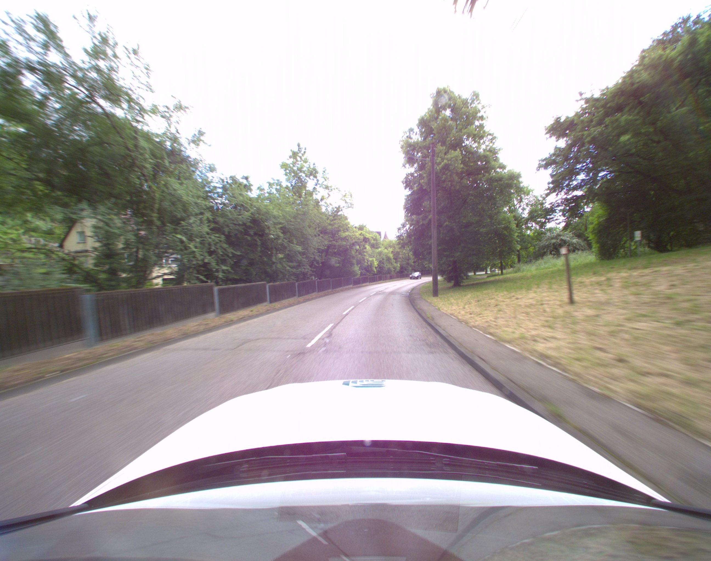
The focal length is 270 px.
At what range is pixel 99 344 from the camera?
17.3ft

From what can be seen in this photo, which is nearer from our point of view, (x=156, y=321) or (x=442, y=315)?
(x=156, y=321)

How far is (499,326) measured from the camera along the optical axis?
7027 mm

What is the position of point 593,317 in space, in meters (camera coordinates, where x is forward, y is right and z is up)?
(6.19, 5.42, -0.89)

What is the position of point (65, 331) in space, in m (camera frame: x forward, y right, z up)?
(4.69, -5.20, -0.92)

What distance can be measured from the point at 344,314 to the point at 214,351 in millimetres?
6255

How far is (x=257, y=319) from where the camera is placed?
10290 mm

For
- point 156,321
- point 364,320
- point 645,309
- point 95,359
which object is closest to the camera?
point 95,359

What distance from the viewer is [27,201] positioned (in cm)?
1325

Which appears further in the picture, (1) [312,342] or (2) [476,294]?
(2) [476,294]

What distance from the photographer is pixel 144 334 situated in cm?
627

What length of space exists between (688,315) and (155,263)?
63.0ft

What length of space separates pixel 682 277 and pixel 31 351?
14636mm

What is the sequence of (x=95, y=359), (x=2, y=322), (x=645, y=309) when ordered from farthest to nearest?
1. (x=645, y=309)
2. (x=95, y=359)
3. (x=2, y=322)

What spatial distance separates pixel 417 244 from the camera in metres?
23.2

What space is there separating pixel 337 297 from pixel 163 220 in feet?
39.1

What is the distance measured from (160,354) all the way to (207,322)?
282 cm

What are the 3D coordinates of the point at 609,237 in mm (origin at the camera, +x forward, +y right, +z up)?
(21489, 20152, 3287)

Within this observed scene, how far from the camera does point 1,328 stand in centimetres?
389

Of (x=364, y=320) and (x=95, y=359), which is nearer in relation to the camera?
(x=95, y=359)

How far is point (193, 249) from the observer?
52.5ft

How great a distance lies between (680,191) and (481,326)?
20.2 meters

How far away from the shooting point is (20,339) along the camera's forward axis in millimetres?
4099
